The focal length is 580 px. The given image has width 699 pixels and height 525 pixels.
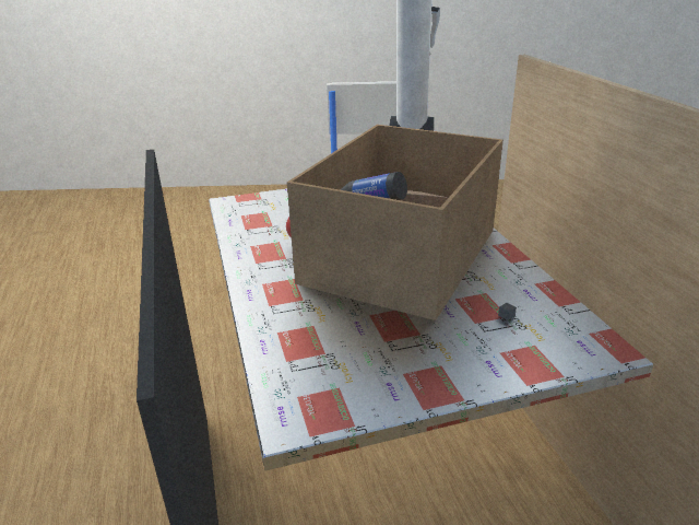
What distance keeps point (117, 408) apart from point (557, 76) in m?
1.725

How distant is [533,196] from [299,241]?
0.856 metres

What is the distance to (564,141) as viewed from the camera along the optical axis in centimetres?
149.8

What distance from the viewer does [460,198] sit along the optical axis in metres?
1.028

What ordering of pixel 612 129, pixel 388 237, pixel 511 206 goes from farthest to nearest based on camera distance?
pixel 511 206
pixel 612 129
pixel 388 237

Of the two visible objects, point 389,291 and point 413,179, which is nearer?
point 389,291

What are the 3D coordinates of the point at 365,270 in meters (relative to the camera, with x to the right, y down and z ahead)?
(0.029, 0.015, 1.073)

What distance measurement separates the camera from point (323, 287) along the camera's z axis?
114.0cm

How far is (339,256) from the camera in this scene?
1.086 meters

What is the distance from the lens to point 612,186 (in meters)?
1.352

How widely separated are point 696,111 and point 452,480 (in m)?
1.156

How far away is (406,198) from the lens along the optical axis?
1.093 m

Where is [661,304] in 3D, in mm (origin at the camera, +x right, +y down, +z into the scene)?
(681, 92, 1262)

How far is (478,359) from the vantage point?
3.130ft

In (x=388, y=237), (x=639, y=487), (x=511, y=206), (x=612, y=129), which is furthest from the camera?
(x=511, y=206)

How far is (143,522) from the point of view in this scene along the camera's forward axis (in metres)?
1.596

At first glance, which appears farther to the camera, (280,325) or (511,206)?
(511,206)

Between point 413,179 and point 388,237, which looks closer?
point 388,237

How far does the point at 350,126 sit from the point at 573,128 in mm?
1233

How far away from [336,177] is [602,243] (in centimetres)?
68.7

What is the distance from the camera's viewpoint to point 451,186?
1349 millimetres

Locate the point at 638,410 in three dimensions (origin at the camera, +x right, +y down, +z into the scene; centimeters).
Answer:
(69.3, 35.5, 138.8)

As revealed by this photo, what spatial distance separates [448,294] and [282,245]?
1.375 ft
